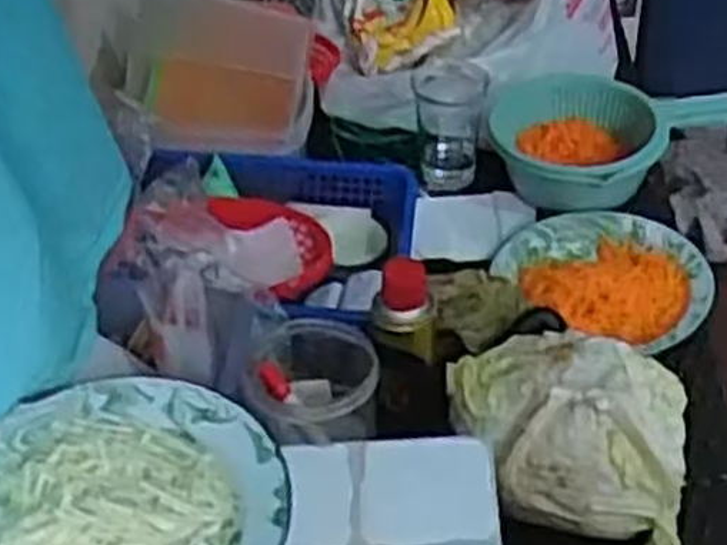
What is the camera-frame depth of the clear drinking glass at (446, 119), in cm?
119.1
